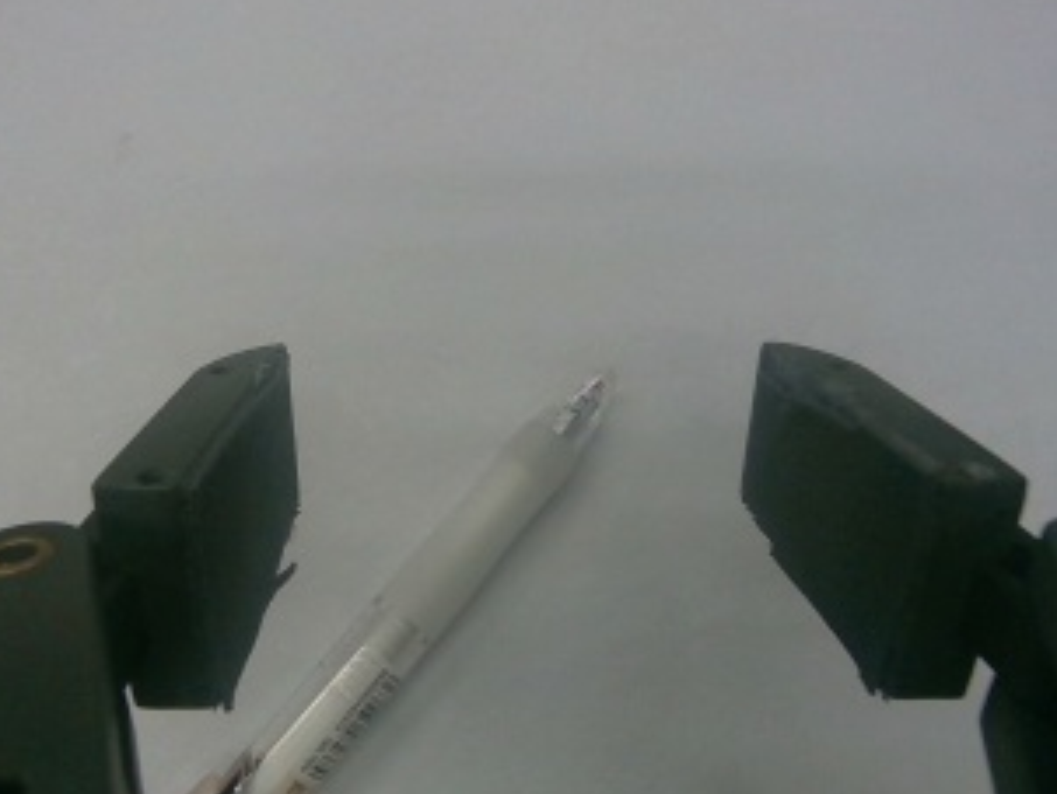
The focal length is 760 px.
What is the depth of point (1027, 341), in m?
0.139
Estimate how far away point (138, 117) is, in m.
0.182
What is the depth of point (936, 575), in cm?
7.1
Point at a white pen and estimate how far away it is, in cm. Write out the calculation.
Position in the image: (428, 596)
Edges: (383, 590), (440, 641)
Span in the image = √((440 − 383)² + (641 − 590)²) = 76 px
Physical span ≈ 1.3 cm
Depth = focal length × physical span / span in the image = 760 × 1.3 / 76 = 13.0 cm
